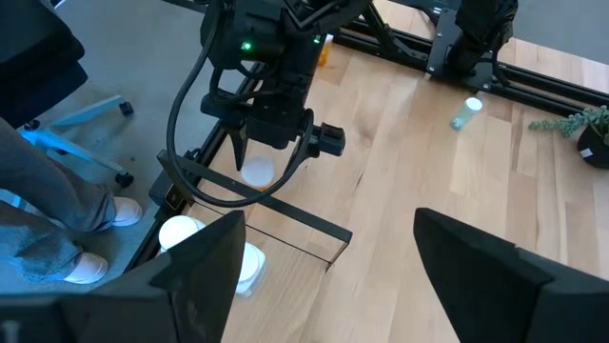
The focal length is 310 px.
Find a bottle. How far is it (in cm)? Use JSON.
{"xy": [472, 106], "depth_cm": 51.9}
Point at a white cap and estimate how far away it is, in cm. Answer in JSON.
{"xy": [257, 171], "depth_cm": 45.2}
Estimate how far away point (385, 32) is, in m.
0.591
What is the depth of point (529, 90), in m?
0.607
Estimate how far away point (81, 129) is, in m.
1.430
